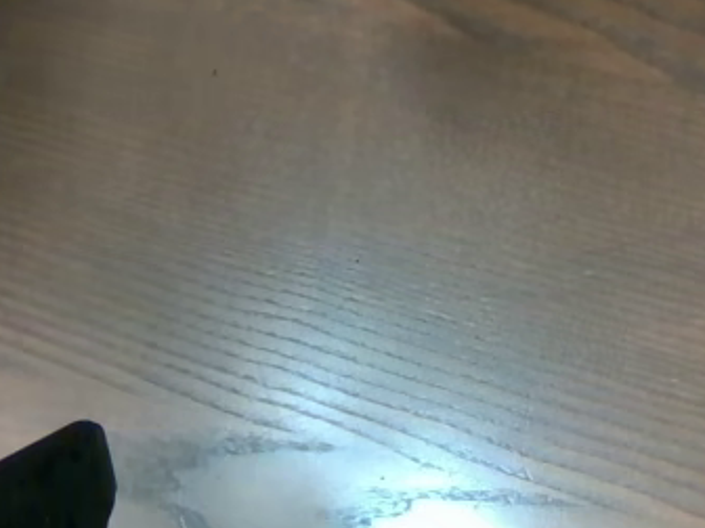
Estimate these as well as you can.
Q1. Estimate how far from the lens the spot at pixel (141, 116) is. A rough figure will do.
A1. 30 centimeters.

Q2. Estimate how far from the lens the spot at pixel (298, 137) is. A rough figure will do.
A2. 29 centimeters.

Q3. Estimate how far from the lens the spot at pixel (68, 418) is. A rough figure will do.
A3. 32 centimeters.

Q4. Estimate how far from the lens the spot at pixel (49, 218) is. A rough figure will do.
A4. 31 centimeters.

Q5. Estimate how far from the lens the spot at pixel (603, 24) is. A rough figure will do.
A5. 26 centimeters.

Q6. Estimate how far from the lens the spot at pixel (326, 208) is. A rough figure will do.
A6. 29 centimeters.

